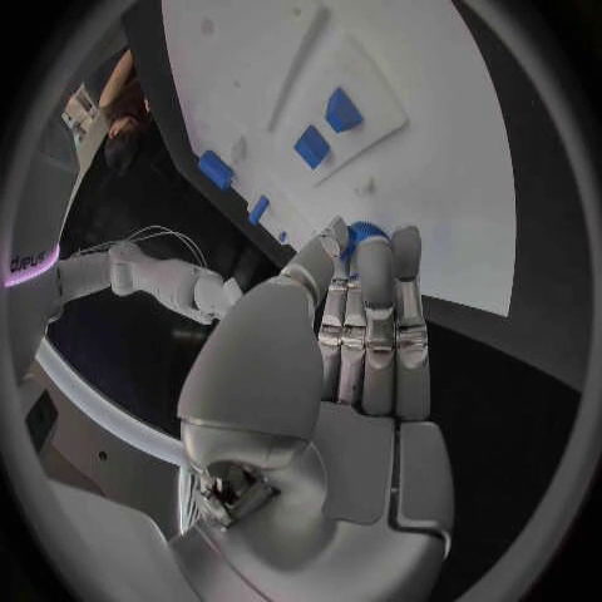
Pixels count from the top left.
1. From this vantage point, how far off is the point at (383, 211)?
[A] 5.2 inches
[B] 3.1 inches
A
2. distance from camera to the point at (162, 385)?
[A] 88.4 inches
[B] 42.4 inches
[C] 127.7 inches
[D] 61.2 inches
B
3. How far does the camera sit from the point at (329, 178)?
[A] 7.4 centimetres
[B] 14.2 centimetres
B
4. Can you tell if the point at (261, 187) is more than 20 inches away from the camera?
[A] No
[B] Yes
A
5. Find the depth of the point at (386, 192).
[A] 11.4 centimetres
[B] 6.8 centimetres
A
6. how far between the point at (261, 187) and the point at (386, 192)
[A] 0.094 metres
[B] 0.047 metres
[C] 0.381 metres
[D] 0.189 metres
D
